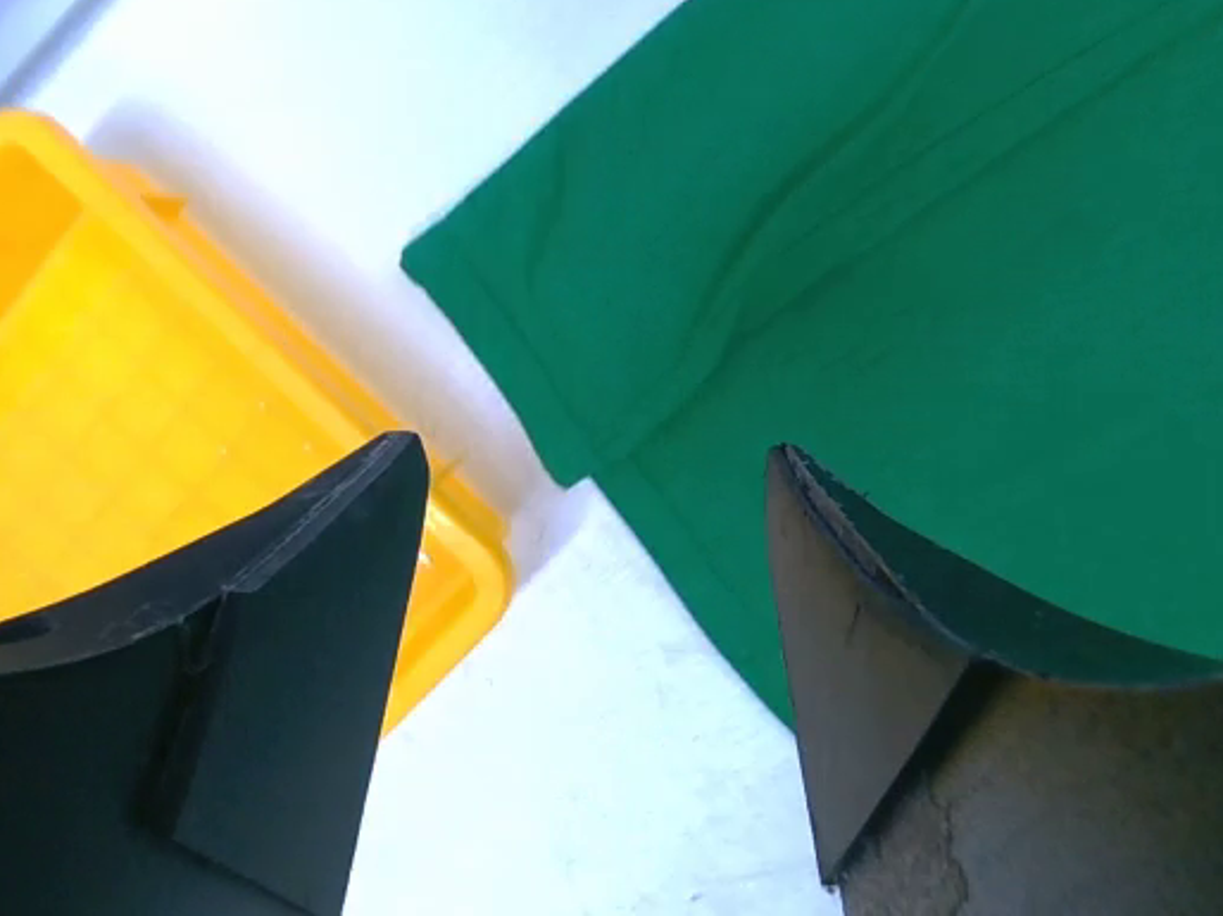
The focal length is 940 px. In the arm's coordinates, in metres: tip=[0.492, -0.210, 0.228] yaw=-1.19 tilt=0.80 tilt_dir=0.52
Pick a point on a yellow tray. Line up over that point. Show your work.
Yellow tray: pixel (32, 393)
Going straight down, the gripper lands at: (694, 347)
Error right in the image ~ -0.282 m
Error up in the image ~ -0.025 m
Image right, in the arm's axes = (cos(yaw), sin(yaw)) = (cos(-1.19), sin(-1.19)) = (0.372, -0.928)
Image up, in the arm's axes = (-sin(yaw), cos(yaw)) = (0.928, 0.372)
Move = error right * image right + error up * image up = -0.282 * (0.372, -0.928) + (-0.025) * (0.928, 0.372) = (-0.128, 0.252) m
New position = tip + move = (0.492, -0.210) + (-0.128, 0.252) = (0.364, 0.042) m
Length of the move = sqrt((-0.128)**2 + 0.252**2) = 0.283 m
Lined up already (within 0.02 m)? 0.283 >= 0.02, so no
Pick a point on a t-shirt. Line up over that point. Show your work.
T-shirt: pixel (1007, 203)
Going straight down, the gripper lands at: (694, 347)
Error right in the image ~ 0.109 m
Error up in the image ~ 0.053 m
Image right, in the arm's axes = (cos(yaw), sin(yaw)) = (cos(-1.19), sin(-1.19)) = (0.372, -0.928)
Image up, in the arm's axes = (-sin(yaw), cos(yaw)) = (0.928, 0.372)
Move = error right * image right + error up * image up = 0.109 * (0.372, -0.928) + 0.053 * (0.928, 0.372) = (0.090, -0.081) m
New position = tip + move = (0.492, -0.210) + (0.090, -0.081) = (0.582, -0.291) m
Length of the move = sqrt(0.090**2 + (-0.081)**2) = 0.121 m
Lined up already (within 0.02 m)? 0.121 >= 0.02, so no
